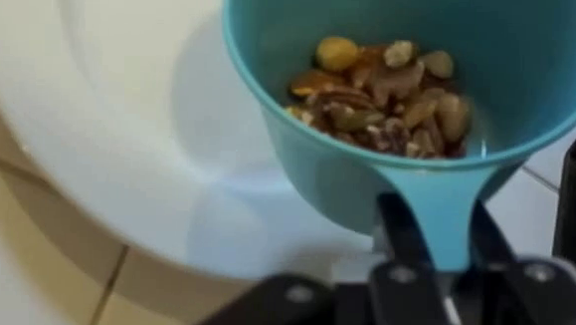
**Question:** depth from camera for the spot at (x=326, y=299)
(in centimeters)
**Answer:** 11.9 cm

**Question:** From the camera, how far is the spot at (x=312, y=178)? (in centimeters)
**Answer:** 18.1 cm

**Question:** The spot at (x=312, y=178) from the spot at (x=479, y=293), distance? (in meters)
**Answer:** 0.055 m

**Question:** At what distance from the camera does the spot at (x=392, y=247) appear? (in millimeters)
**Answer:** 143 mm

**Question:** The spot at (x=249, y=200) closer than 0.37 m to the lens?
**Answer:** yes

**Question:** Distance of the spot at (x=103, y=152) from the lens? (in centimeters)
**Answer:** 24.5 cm

